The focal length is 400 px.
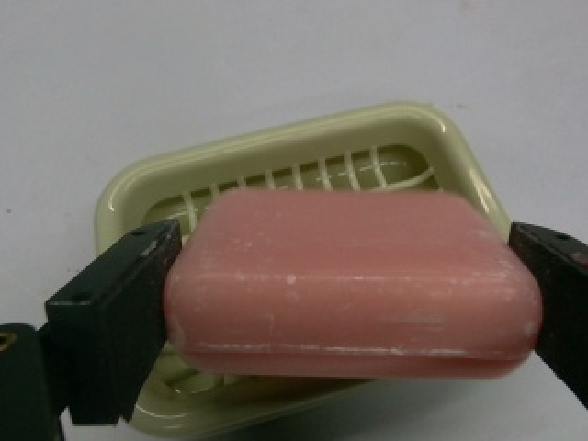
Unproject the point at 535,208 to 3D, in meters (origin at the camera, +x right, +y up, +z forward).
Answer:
(0.095, 0.005, 0.154)

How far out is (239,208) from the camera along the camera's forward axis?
0.099 meters

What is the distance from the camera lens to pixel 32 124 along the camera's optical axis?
7.19 inches

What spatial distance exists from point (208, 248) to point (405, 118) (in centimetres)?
8.7

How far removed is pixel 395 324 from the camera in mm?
74

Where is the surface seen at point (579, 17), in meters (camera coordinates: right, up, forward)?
(0.146, 0.104, 0.199)

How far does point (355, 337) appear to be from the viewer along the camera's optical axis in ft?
0.245

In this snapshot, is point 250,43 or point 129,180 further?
point 250,43

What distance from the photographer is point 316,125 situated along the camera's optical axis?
0.444 ft

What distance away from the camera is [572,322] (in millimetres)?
72

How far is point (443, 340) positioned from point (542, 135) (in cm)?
13.7

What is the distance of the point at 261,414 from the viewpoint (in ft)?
0.357

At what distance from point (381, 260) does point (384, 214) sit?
0.066 feet

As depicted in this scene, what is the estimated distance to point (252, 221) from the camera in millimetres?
93

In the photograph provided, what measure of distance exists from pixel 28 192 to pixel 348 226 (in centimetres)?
14.5

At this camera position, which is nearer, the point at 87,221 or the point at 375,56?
the point at 87,221

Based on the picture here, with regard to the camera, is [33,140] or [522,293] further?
[33,140]

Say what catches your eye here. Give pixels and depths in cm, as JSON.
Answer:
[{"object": "pale yellow-green soap dish", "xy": [291, 157], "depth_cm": 13.9}]
